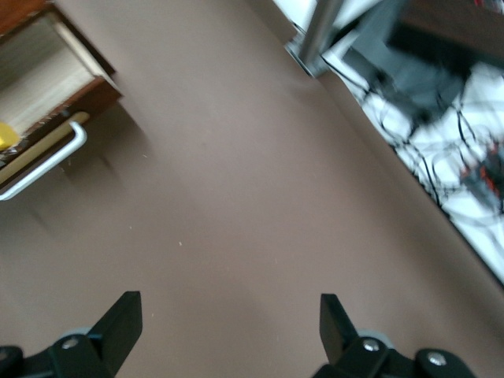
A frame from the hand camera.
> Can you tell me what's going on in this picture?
Two black gripper fingers reach in over a mostly bare brown surface, with an open wooden drawer at the upper left and a tangle of dark cables at the upper right.
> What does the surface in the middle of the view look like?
A plain, smooth brownish surface
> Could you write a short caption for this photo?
A gripper's view of an open wooden drawer and a clutter of cables.
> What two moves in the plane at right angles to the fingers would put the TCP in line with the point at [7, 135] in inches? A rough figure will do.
left: 13, up: 4
